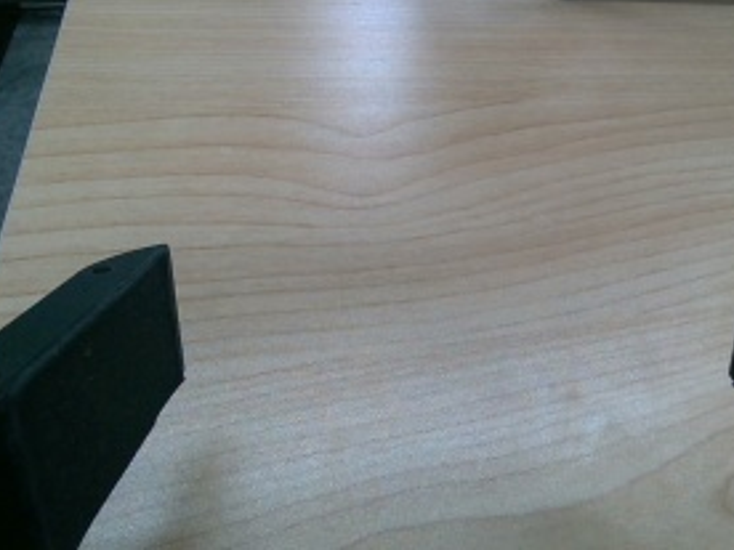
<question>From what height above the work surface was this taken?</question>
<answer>About 11.6cm.</answer>
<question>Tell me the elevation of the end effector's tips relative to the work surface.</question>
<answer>About 2.7cm.</answer>
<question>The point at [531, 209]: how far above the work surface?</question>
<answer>About 0.0cm.</answer>
